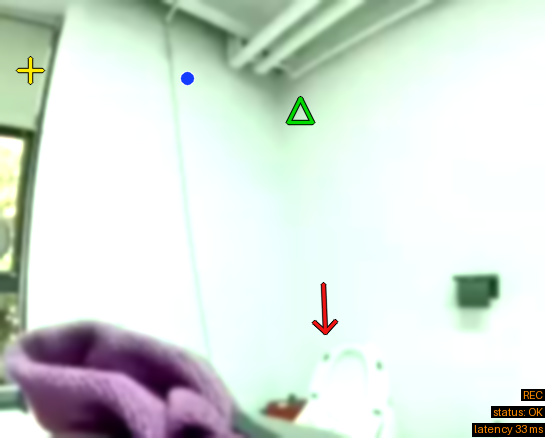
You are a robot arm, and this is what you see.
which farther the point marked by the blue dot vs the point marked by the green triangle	point marked by the green triangle
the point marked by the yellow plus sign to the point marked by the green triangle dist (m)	1.7
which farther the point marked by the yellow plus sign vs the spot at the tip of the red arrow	spot at the tip of the red arrow
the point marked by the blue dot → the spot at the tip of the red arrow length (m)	1.7
